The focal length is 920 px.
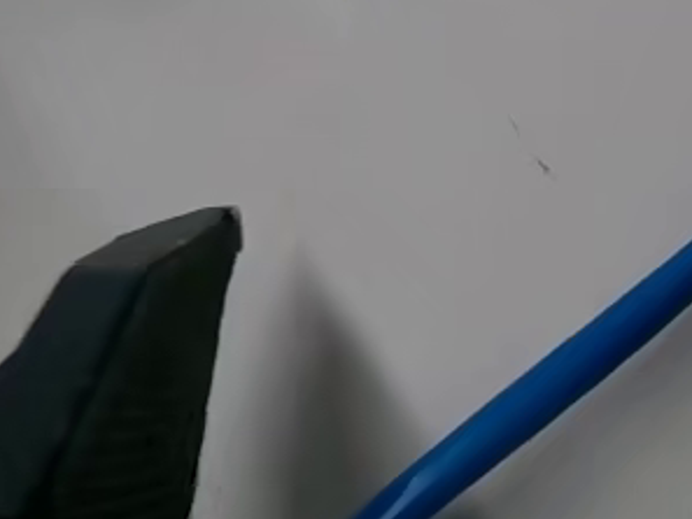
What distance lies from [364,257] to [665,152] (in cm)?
4.1

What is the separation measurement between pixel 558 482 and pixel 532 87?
54 mm

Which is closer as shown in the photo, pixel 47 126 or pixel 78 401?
pixel 78 401

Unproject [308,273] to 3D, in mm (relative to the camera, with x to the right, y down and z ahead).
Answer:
(-5, 2, 121)

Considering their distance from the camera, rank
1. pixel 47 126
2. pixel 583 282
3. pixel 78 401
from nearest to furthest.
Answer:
1. pixel 78 401
2. pixel 583 282
3. pixel 47 126

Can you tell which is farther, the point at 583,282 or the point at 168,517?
the point at 583,282

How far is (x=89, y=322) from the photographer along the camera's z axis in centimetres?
7.2

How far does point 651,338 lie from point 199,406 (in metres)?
0.047

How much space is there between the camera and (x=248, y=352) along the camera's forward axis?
118 mm

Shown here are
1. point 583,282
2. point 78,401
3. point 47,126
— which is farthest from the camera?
point 47,126

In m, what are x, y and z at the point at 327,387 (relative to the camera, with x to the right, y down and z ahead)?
(-0.002, 0.015, 0.112)

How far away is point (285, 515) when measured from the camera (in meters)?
0.106

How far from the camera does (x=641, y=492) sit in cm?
9.6

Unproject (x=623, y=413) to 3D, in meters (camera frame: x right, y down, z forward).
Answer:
(0.030, 0.017, 0.100)

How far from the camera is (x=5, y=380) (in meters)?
0.068

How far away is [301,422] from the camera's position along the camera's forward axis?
111mm

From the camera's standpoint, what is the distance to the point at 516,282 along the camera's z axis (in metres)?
0.112

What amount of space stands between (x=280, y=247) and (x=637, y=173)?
0.156 feet

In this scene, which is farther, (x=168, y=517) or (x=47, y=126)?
(x=47, y=126)

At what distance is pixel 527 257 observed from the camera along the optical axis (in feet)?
0.371

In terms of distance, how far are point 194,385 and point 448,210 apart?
0.153ft

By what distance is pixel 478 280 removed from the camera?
0.114 meters
